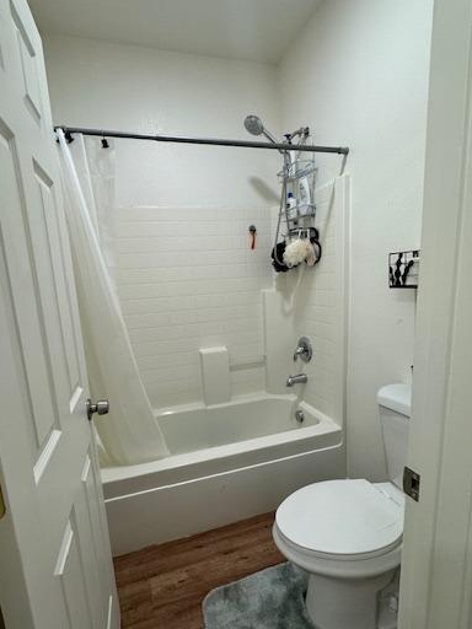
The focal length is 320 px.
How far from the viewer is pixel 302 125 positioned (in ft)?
6.78

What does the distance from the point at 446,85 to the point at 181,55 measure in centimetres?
207

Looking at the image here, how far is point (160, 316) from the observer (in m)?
2.15

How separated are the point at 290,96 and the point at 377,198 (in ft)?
3.52

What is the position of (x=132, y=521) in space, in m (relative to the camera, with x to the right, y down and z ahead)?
(-0.50, 0.99, 1.45)

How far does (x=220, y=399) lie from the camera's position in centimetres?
230

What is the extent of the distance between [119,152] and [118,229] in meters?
0.45

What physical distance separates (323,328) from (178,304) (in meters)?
0.95

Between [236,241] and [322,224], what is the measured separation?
619mm

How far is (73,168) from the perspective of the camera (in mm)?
1479

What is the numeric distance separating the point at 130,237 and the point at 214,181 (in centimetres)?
68

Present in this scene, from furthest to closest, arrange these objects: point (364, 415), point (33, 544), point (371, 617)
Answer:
point (364, 415), point (371, 617), point (33, 544)

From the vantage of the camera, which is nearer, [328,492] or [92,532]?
[92,532]

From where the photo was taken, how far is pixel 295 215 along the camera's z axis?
2055mm

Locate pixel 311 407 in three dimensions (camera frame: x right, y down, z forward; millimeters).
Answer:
(485, 613, 2101)

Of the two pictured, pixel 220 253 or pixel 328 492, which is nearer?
pixel 328 492

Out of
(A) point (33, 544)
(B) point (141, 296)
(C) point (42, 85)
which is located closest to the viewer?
(A) point (33, 544)

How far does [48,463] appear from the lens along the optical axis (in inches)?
22.0

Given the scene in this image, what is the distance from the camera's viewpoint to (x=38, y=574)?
0.44 m

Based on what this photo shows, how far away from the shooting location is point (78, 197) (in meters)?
1.47

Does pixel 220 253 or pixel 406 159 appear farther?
pixel 220 253

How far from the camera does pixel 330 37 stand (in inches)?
69.2

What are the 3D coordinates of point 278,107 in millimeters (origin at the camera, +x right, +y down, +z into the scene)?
(274, -1373, 2289)
